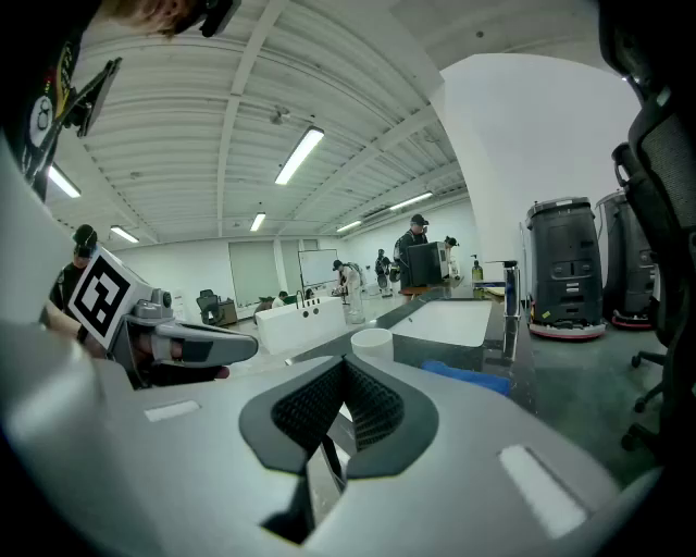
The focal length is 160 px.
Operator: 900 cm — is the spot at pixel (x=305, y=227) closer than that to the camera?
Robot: yep
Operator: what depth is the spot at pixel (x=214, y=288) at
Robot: approx. 415 cm
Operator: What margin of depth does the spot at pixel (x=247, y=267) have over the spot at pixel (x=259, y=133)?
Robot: approx. 302 cm
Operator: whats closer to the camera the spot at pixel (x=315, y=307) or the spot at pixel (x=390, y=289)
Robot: the spot at pixel (x=315, y=307)
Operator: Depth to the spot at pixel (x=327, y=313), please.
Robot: approx. 292 cm
